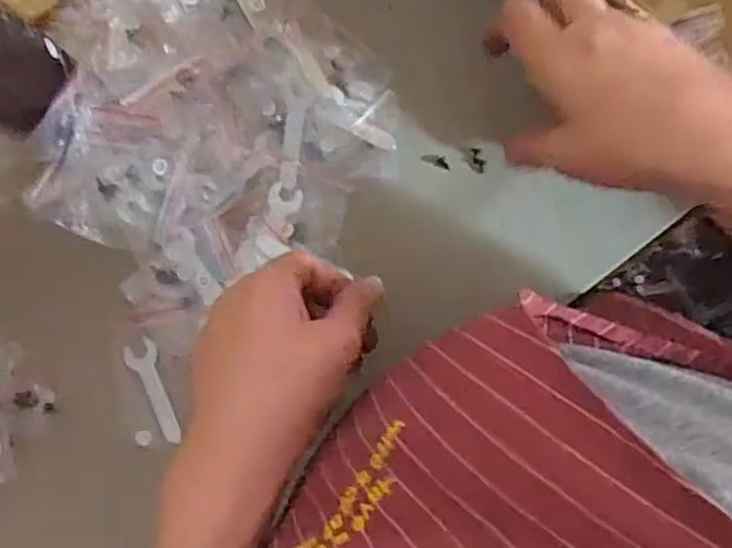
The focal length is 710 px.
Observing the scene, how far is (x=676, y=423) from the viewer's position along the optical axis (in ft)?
0.89

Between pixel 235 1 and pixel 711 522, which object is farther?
pixel 235 1

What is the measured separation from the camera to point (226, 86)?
443 millimetres

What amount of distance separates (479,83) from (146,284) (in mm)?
246

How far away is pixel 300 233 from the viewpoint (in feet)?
1.47

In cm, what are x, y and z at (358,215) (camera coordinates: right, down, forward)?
(-0.5, -3.7, 44.9)

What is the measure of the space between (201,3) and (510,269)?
0.26m

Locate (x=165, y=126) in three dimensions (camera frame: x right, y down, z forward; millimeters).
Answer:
(-123, -91, 436)

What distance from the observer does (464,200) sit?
44.5 centimetres

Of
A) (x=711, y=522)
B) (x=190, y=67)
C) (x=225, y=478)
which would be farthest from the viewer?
(x=190, y=67)

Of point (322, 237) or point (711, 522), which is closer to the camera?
point (711, 522)

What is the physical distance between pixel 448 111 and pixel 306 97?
9.0cm

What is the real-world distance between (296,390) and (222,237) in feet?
0.57

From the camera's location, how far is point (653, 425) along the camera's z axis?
27.2cm

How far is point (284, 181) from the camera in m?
0.46

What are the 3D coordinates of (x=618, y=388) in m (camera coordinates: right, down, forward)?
(0.103, 0.046, 0.288)

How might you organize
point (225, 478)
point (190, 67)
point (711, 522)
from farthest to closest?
point (190, 67)
point (225, 478)
point (711, 522)

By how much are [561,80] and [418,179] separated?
0.462 feet

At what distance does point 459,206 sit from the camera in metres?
0.45

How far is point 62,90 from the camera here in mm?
449

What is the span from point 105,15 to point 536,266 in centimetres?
31.4

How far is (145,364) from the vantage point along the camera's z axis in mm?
455
